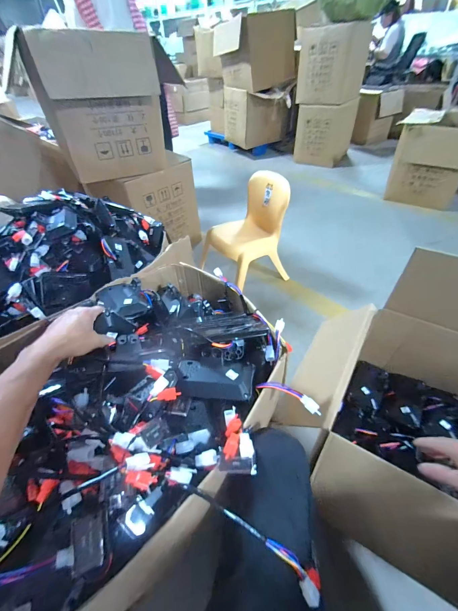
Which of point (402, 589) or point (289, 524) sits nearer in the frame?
point (289, 524)

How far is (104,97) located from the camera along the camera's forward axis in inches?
41.31

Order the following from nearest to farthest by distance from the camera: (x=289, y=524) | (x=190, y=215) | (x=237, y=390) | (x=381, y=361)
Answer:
1. (x=289, y=524)
2. (x=237, y=390)
3. (x=381, y=361)
4. (x=190, y=215)

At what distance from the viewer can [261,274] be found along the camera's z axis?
1417mm

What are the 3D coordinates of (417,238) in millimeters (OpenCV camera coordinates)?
(1098, -393, 1505)

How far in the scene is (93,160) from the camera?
45.66 inches

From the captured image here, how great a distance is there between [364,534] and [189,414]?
0.469 metres

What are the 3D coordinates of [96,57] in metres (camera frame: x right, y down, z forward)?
(-0.496, -0.928, 0.966)

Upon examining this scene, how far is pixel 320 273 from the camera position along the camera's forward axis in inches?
79.35

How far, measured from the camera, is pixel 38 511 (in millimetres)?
329

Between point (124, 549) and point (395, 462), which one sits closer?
point (124, 549)

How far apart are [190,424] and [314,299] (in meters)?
0.991

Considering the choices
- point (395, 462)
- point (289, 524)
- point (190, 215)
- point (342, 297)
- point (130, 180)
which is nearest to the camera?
point (289, 524)

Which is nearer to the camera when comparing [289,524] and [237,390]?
[289,524]

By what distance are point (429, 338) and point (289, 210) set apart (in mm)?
1543

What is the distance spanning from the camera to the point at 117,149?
117.5 cm

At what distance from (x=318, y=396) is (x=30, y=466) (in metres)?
0.576

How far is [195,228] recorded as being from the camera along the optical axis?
61.98 inches

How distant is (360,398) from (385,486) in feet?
1.074

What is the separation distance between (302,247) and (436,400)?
155.9 cm

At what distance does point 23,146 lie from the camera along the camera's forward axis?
1.353 meters

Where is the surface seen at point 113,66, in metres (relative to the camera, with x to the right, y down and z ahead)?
(-0.448, -0.930, 1.002)

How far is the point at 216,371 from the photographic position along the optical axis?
19.37 inches
